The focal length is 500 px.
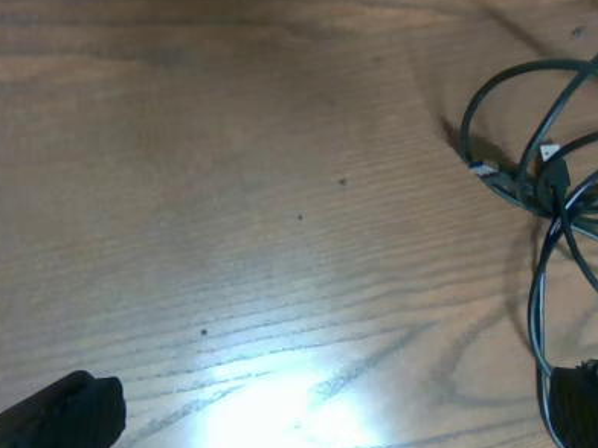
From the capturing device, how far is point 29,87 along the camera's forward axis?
26.0cm

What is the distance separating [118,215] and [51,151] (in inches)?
1.82

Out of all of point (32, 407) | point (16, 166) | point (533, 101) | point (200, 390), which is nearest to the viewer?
point (32, 407)

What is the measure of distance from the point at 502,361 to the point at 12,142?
0.311 m

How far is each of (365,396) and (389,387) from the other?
0.016 m

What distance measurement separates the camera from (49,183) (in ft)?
0.865

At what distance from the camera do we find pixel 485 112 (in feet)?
0.999

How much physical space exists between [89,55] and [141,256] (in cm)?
10.9

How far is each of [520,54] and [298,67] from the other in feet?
0.481

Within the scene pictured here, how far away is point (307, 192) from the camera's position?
11.30 inches

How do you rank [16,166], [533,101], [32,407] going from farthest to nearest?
[533,101], [16,166], [32,407]

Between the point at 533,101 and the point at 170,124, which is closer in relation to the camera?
the point at 170,124

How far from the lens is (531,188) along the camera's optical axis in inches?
11.99

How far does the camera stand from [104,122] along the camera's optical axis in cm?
26.7

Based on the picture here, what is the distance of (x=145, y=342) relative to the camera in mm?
275

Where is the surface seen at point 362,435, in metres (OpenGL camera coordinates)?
(0.039, -0.128, -0.299)

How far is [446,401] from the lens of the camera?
308 mm

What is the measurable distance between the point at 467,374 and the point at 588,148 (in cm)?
17.1

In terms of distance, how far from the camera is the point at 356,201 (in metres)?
0.292

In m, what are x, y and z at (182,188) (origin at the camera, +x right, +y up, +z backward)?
(-0.063, 0.020, -0.275)

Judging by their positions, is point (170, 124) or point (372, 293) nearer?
point (170, 124)

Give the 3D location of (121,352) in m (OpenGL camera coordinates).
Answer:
(-0.095, -0.069, -0.273)
